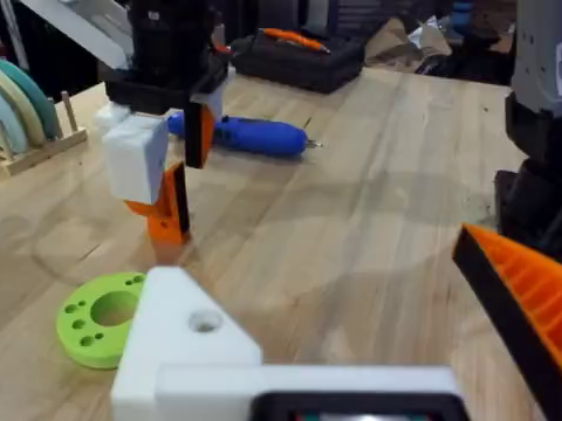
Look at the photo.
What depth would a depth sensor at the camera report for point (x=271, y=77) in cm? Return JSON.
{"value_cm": 85.4}
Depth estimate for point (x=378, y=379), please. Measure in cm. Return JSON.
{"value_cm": 10.0}
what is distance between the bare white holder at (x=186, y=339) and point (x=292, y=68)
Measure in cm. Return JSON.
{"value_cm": 76.0}
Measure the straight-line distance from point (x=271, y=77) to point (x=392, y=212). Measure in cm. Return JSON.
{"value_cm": 46.8}
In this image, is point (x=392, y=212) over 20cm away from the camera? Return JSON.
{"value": true}
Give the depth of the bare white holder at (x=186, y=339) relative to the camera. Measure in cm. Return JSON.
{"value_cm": 12.4}
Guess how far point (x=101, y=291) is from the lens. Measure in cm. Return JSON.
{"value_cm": 35.1}
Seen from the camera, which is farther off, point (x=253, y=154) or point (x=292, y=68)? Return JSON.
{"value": "point (x=292, y=68)"}
